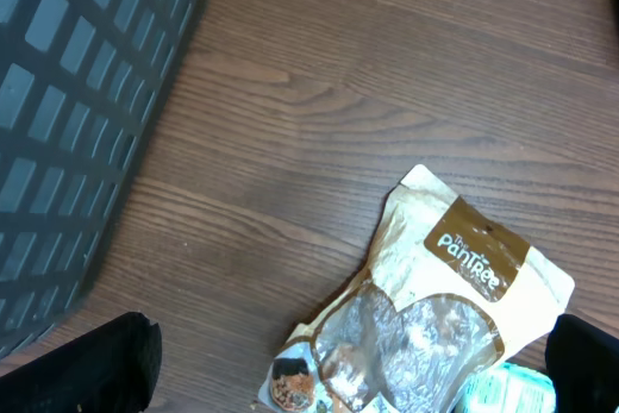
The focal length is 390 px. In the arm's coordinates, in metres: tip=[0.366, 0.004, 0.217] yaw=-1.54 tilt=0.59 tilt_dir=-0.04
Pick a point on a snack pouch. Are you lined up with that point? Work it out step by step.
Snack pouch: at (456, 294)
Where the gripper would land: (326, 276)
Error right in the image ≈ 0.096 m
Error up in the image ≈ -0.011 m
Image right, in the arm's axes = (cos(yaw), sin(yaw)) = (cos(-1.54), sin(-1.54)) = (0.031, -1.000)
Image up, in the arm's axes = (-sin(yaw), cos(yaw)) = (1.000, 0.031)
Move = error right × image right + error up × image up = 0.096 × (0.031, -1.000) + (-0.011) × (1.000, 0.031) = (-0.008, -0.096) m
New position = tip + move = (0.366, 0.004) + (-0.008, -0.096) = (0.358, -0.092) m
Length of the move = √((-0.008)² + (-0.096)²) = 0.096 m
Lined up (within 0.02 m)? 0.096 ≥ 0.02, so no
